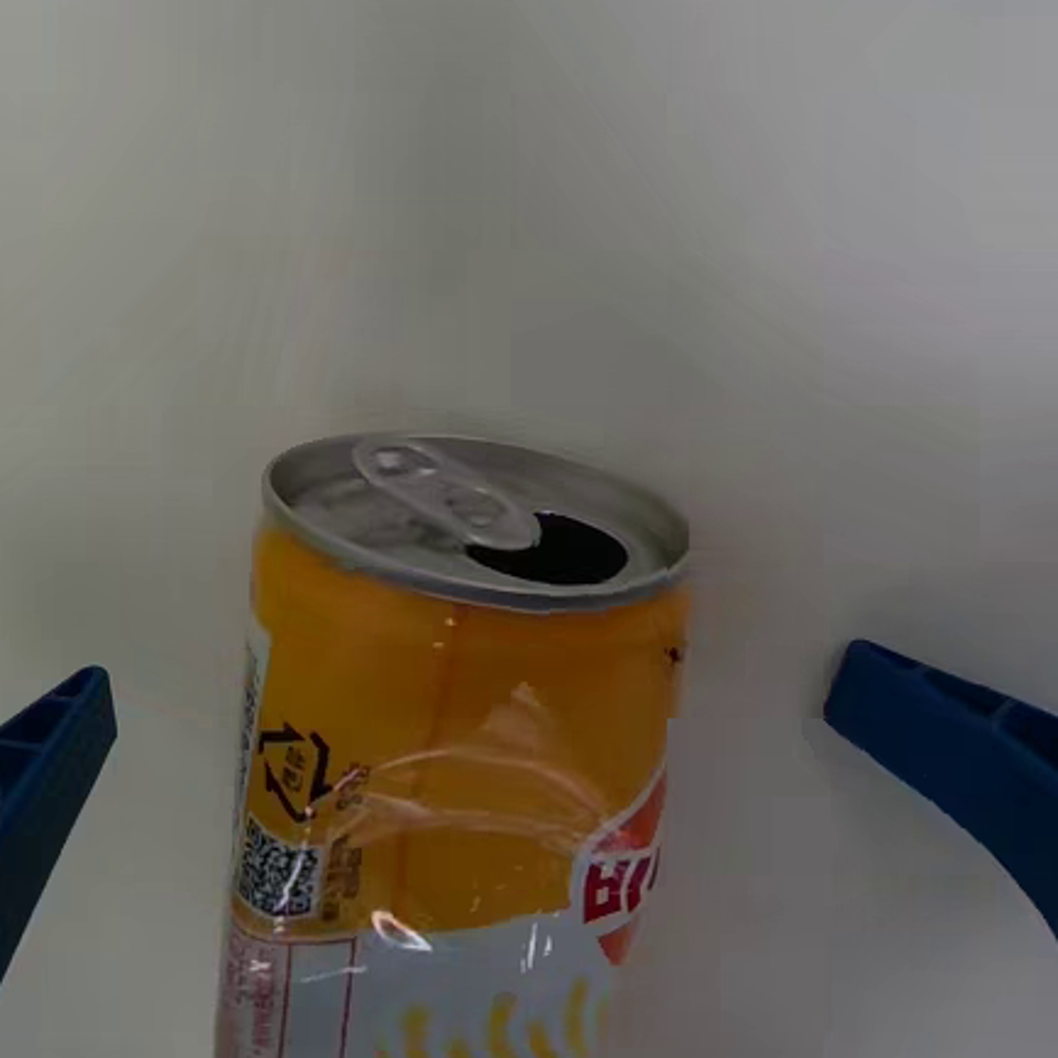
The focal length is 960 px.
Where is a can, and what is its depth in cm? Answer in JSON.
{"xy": [453, 751], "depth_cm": 9.7}
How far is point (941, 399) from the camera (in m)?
0.120
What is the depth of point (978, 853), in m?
0.127
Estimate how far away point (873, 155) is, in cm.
11.8
